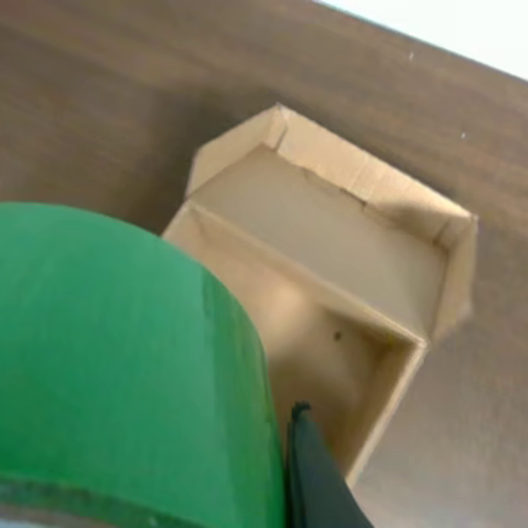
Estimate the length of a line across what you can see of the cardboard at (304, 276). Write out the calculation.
Real span ≈ 19.7 cm
Edges: (186, 195), (423, 357)
Apparent span = sqrt((423 - 186)^2 + (357 - 195)^2) = 287 px
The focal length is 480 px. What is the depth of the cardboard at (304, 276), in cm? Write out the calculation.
Depth = focal length * real span / apparent span = 480 * 19.7 / 287 = 32.9 cm
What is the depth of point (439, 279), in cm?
38.3
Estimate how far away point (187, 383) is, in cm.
6.6
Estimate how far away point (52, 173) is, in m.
0.455
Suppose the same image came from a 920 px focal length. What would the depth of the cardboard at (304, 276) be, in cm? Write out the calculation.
Depth = focal length * real span / apparent span = 920 * 19.7 / 287 = 63.1 cm
